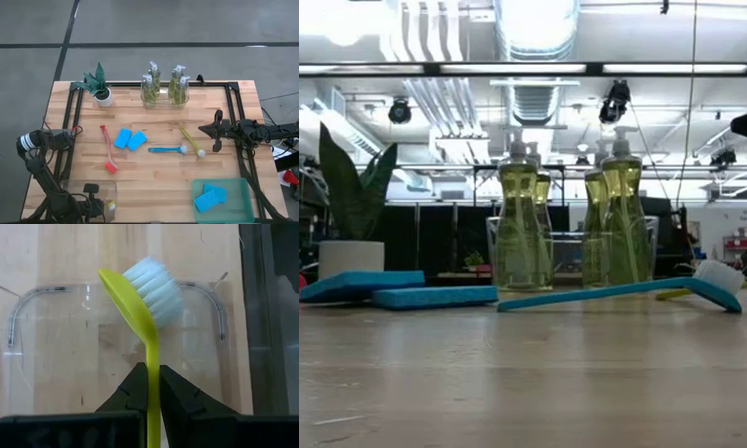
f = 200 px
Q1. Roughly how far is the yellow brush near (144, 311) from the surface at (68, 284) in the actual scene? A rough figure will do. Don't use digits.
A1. seven centimetres

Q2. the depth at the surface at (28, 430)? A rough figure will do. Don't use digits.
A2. three centimetres

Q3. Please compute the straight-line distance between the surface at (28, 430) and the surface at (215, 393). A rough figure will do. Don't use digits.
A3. thirteen centimetres

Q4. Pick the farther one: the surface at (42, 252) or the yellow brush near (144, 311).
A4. the surface at (42, 252)

